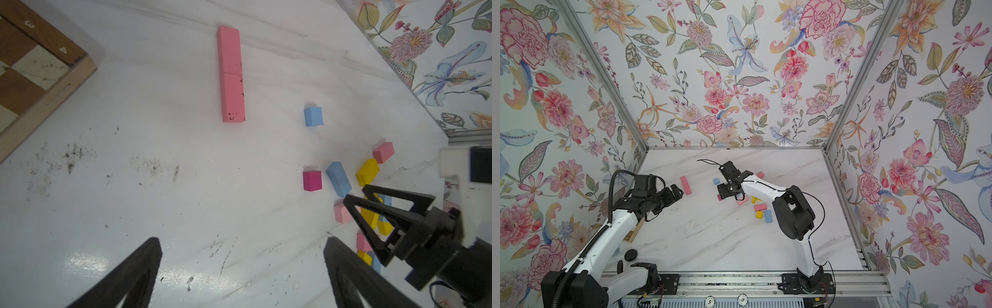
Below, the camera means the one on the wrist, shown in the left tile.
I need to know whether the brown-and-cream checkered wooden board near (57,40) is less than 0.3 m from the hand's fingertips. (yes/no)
yes
